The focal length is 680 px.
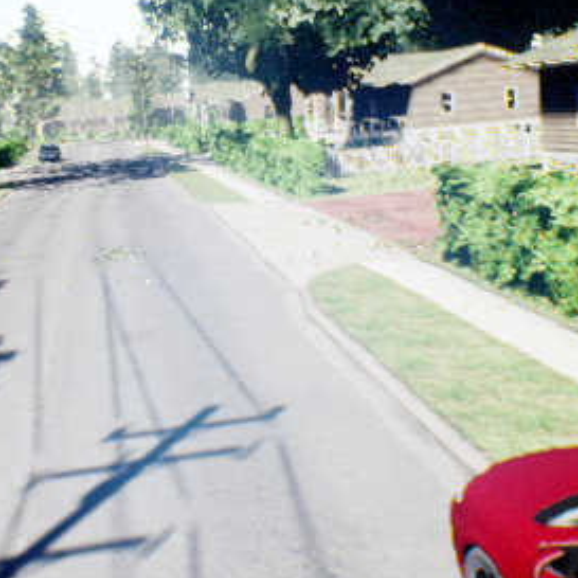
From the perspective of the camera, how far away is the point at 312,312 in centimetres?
1220

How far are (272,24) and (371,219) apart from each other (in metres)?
11.2

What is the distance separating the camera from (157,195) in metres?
29.9

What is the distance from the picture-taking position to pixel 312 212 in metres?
22.8

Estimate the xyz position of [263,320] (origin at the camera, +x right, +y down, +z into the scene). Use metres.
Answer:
(-0.50, 0.47, 12.18)

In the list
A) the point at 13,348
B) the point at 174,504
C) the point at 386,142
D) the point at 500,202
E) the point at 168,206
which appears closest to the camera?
the point at 174,504

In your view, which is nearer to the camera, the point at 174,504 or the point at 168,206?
the point at 174,504

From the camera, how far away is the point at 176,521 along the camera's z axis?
21.8 ft

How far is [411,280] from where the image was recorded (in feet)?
45.4

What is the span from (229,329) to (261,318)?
0.74m

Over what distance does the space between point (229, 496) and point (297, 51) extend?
27.7 metres

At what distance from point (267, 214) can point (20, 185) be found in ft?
75.8

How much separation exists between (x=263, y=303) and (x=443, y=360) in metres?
4.13

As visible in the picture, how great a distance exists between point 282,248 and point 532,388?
934 cm

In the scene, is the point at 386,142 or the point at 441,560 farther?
the point at 386,142

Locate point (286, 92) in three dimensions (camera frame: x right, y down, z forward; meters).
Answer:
(-0.11, -9.88, 32.89)

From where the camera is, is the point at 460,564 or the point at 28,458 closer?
the point at 460,564

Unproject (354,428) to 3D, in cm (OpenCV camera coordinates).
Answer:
(69, 150, 833)

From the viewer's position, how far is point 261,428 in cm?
836

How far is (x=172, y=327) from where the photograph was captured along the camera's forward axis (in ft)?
39.3

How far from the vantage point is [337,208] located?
76.9 ft

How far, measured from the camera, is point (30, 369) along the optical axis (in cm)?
1032

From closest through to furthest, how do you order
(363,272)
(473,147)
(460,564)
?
(460,564) < (363,272) < (473,147)
